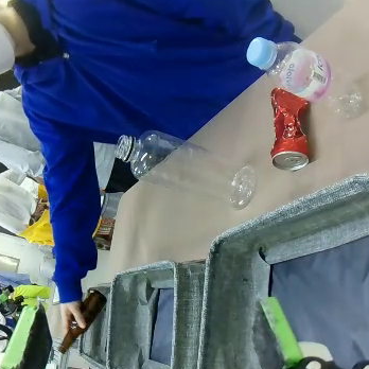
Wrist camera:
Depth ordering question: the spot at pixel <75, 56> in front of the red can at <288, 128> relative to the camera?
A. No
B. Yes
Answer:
A.
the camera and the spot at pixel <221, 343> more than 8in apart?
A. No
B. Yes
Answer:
B.
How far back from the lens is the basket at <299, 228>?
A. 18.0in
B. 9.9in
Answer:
A.
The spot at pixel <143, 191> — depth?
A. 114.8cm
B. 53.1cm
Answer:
A.
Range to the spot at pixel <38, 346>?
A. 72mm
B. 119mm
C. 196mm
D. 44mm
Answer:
B.
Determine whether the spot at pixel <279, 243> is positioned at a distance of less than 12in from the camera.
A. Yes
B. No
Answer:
B.
